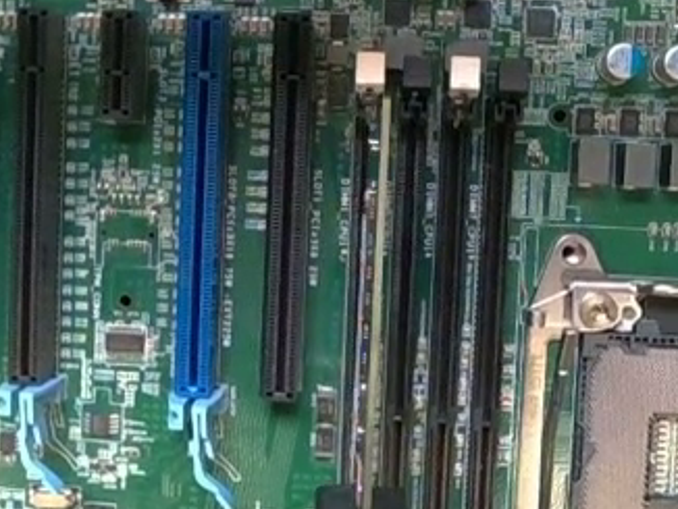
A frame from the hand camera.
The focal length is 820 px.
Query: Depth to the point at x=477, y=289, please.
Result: The z-distance from the camera to the point at x=477, y=289 is 19.8 cm.
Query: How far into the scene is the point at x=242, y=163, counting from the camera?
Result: The range from the camera to the point at x=242, y=163 is 19.7 cm.
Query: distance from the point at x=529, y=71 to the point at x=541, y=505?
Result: The point at x=541, y=505 lies at a distance from the point at x=529, y=71 of about 10.4 cm.
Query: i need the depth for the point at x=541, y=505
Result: The photo places the point at x=541, y=505 at a depth of 20.2 cm.
